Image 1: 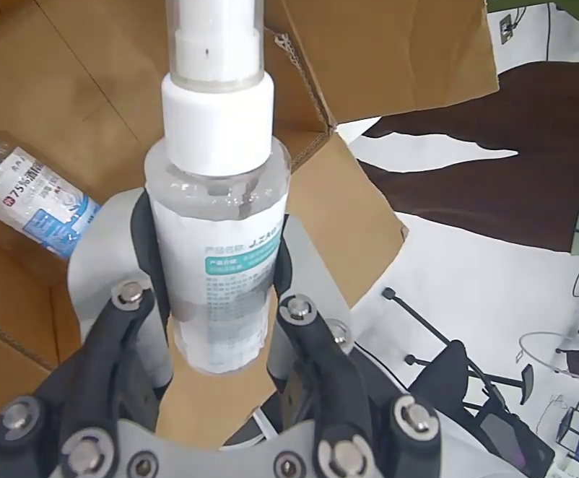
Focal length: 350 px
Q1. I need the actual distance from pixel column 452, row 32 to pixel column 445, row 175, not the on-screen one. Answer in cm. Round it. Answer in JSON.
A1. {"estimate_cm": 76}

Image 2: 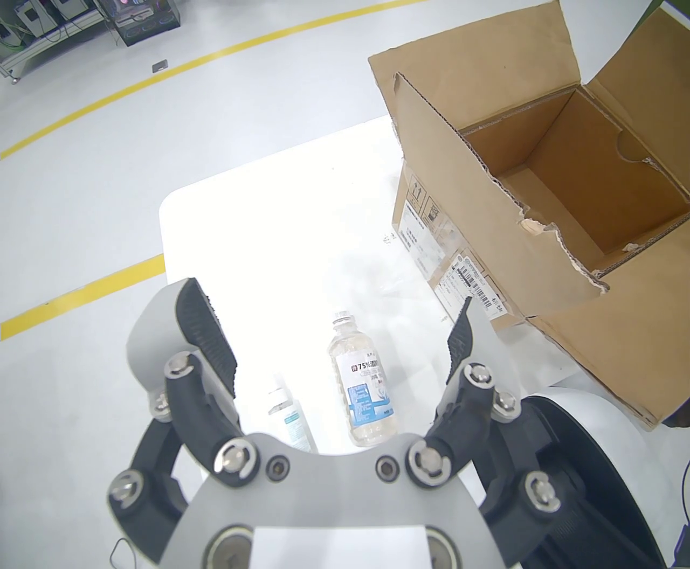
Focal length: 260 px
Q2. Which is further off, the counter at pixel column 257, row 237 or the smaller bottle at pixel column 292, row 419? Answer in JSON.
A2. {"estimate": "counter"}

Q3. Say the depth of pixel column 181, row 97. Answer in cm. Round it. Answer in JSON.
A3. {"estimate_cm": 168}

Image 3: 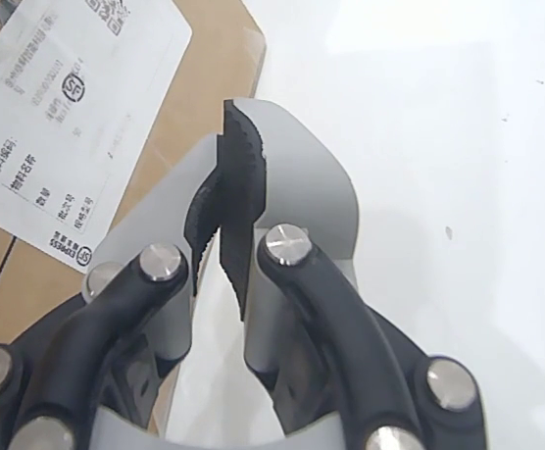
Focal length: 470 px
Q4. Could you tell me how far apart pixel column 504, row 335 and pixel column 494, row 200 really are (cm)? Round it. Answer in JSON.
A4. {"estimate_cm": 6}

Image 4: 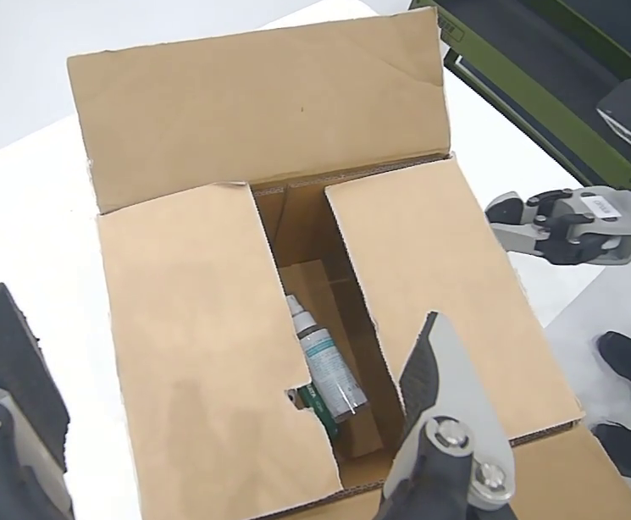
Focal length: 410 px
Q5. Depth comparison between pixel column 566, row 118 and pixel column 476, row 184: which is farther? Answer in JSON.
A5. {"estimate": "pixel column 566, row 118"}

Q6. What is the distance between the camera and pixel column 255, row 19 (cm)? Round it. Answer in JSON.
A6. {"estimate_cm": 168}

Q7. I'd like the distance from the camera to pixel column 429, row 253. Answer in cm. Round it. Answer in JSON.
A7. {"estimate_cm": 33}

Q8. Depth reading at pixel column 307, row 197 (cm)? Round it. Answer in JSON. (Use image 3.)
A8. {"estimate_cm": 11}

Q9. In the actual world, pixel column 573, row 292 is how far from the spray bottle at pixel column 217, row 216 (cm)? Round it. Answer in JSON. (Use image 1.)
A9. {"estimate_cm": 454}

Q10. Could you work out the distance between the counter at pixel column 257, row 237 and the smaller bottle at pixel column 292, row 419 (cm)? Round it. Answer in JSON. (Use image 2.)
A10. {"estimate_cm": 32}

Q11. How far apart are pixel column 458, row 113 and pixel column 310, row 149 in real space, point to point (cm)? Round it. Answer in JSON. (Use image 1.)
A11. {"estimate_cm": 77}

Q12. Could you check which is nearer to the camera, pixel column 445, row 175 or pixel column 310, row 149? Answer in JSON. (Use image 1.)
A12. {"estimate": "pixel column 310, row 149"}

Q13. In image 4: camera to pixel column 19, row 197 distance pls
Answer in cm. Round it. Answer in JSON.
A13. {"estimate_cm": 43}

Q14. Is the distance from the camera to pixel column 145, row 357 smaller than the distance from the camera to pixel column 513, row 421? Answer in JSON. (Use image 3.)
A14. {"estimate": true}

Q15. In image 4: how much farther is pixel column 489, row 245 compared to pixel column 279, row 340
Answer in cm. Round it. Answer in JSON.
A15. {"estimate_cm": 8}

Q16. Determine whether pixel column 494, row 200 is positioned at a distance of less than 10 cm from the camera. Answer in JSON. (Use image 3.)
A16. {"estimate": false}

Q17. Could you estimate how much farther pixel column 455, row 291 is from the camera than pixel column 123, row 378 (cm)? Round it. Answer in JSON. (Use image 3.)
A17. {"estimate_cm": 16}

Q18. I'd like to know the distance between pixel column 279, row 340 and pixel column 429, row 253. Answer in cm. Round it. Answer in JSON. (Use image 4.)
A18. {"estimate_cm": 14}

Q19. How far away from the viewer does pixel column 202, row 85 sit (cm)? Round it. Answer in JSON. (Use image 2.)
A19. {"estimate_cm": 171}

